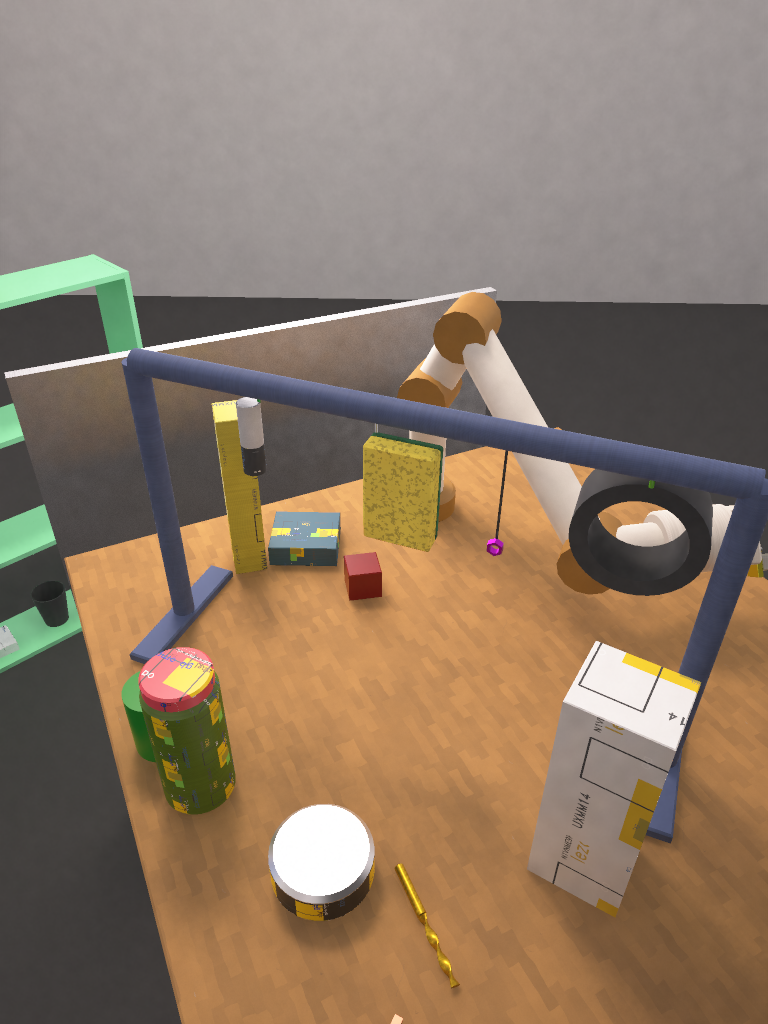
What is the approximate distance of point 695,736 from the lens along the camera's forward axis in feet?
2.451

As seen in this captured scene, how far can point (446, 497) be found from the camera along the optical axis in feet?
3.327

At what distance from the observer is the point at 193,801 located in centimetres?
65.8

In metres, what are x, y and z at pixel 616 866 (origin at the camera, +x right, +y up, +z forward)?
(0.173, -0.264, 0.571)

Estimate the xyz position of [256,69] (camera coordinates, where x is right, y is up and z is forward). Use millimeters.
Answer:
(-566, 1964, 3407)

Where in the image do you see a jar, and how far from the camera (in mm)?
[187,729], 604 mm

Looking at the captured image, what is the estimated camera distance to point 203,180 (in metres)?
3.683

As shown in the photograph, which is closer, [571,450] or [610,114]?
[571,450]

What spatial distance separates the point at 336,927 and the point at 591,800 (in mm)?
225

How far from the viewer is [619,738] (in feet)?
1.650

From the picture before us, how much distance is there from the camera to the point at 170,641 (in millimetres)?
831

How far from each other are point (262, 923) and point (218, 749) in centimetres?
13.7

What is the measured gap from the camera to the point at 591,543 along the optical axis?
0.624 m

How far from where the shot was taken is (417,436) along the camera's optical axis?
0.967m

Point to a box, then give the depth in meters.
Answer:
(305,539), 0.950 meters

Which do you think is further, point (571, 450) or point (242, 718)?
point (242, 718)

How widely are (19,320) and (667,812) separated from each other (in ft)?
12.686

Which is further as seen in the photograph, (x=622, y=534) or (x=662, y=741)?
(x=622, y=534)

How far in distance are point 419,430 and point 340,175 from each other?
3.427 m
